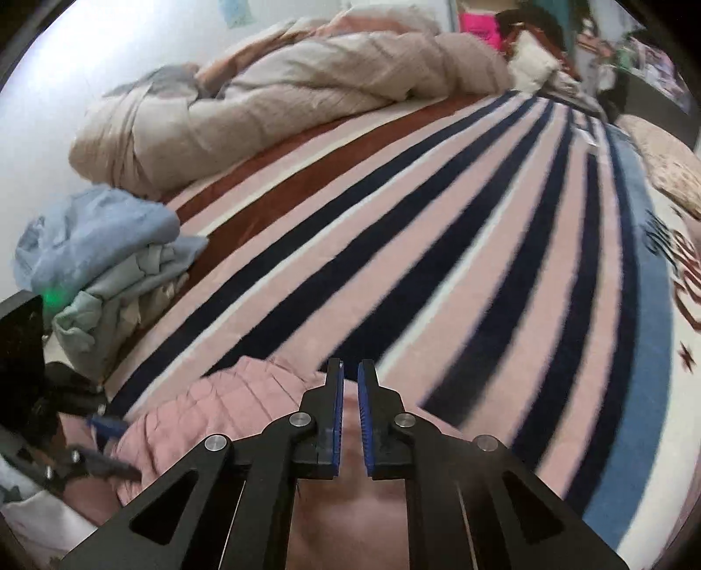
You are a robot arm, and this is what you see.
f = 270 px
1. How far does the spot at (474, 86) lie from the point of view of this shot (mm)? Format: JSON
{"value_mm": 501}
2. Of the two, the spot at (164, 431) and the spot at (241, 122), which one is farther back? Format: JSON
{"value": "spot at (241, 122)"}
3. What is the depth value of the spot at (281, 410) (mm)? Format: JSON
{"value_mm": 140}
4. the spot at (400, 117) or the spot at (348, 254) nearer to camera
Format: JSON
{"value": "spot at (348, 254)"}
5. How far from the spot at (143, 208) is the spot at (241, 122) (mm)? Format: JSON
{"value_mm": 268}
